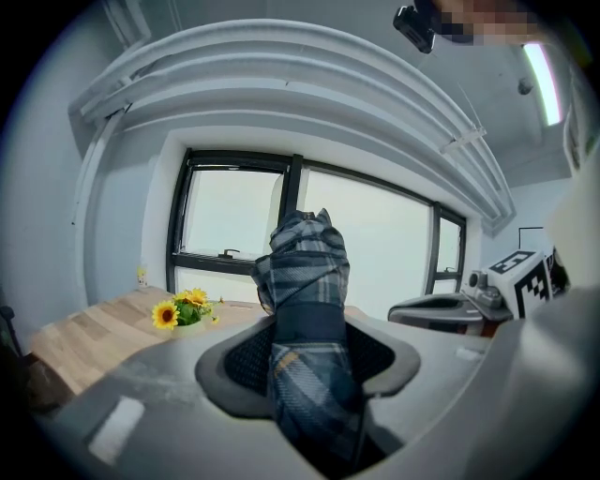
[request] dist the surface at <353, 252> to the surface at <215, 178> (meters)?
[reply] 1.272
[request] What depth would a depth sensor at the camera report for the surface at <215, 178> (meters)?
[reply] 0.958
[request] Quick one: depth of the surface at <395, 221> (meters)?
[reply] 1.184
